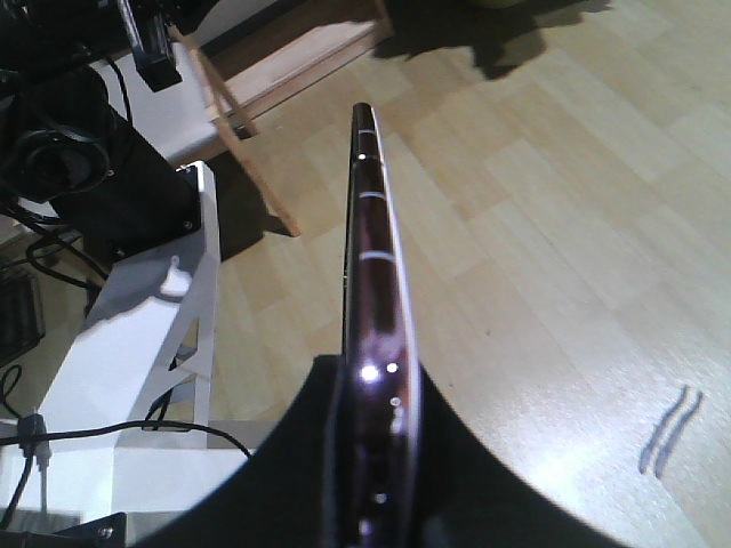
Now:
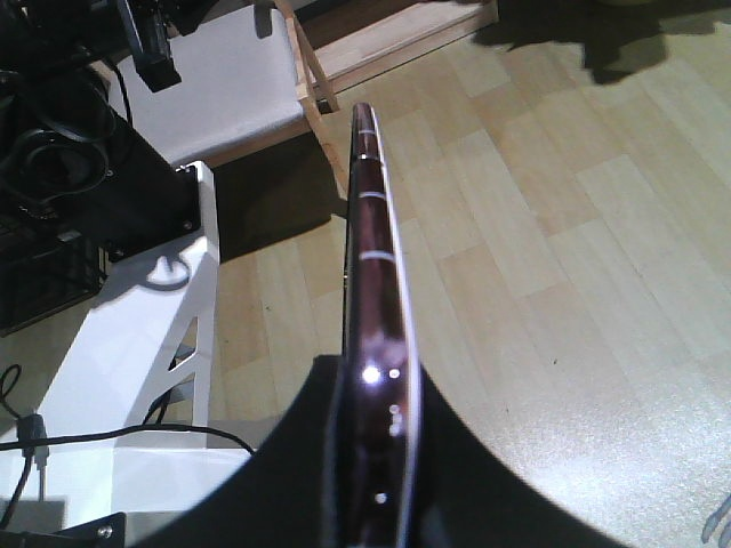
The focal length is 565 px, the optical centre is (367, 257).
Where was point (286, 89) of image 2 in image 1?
[196, 114]
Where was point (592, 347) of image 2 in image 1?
[518, 314]
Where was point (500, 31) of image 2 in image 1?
[396, 43]
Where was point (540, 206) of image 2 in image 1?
[455, 195]
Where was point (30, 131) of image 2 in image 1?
moved
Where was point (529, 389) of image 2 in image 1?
[468, 362]
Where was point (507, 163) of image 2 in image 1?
[420, 161]
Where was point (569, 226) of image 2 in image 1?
[483, 209]
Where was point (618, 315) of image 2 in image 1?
[537, 281]
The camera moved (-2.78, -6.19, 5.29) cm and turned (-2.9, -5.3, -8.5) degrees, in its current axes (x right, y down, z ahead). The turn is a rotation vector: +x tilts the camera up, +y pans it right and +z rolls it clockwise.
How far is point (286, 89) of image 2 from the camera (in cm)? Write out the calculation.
In image 1: (196, 114)
Lens distortion: small
Without the rotation = (196, 114) rotated by (2.9, 5.3, 8.5) degrees = (274, 67)
Disparity in y = 67 - 89 = -22 px
Pixels from centre = 67 - 257 = -190 px
Depth = (focal length · move down - pixels from centre · move ahead) / disparity = (565 · (-6.19) - (-190) · 5.29) / (-22) = (-3497.35 - (-1005.1)) / (-22) = -2492.25 / (-22) = 113.3 cm
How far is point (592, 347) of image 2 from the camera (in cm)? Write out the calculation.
In image 1: (518, 314)
Lens distortion: small
Without the rotation = (518, 314) rotated by (2.9, 5.3, 8.5) degrees = (566, 313)
Disparity in y = 313 - 347 = -34 px
Pixels from centre = 313 - 257 = 56 px
Depth = (focal length · move down - pixels from centre · move ahead) / disparity = (565 · (-6.19) - 56 · 5.29) / (-34) = (-3497.35 - 296.24) / (-34) = -3793.59 / (-34) = 111.6 cm
